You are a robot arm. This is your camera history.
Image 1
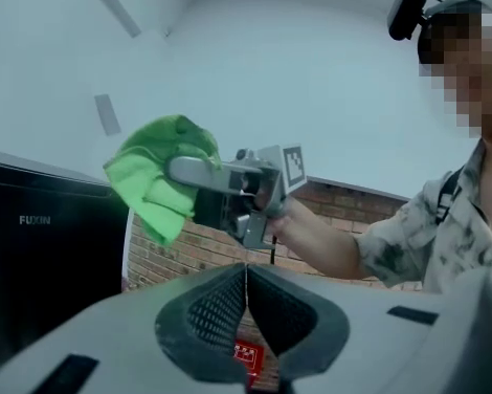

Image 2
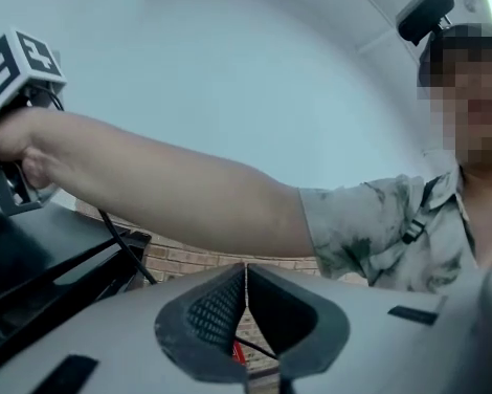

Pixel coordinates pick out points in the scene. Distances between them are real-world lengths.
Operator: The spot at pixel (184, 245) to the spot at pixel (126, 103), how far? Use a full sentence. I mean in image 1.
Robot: The Euclidean distance from the spot at pixel (184, 245) to the spot at pixel (126, 103) measures 32.6 inches.
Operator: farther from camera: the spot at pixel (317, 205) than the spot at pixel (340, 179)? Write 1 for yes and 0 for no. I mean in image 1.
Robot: 1
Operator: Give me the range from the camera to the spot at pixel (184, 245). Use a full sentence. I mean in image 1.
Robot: In camera coordinates, the spot at pixel (184, 245) has a depth of 31.0 inches.
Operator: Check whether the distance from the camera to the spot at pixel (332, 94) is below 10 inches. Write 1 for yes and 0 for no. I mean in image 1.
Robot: 0
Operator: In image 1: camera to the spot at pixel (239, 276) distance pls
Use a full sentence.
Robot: The distance from the camera to the spot at pixel (239, 276) is 3.9 inches.
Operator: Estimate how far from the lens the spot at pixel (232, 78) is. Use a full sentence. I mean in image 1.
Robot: The spot at pixel (232, 78) is at a depth of 26.3 inches.
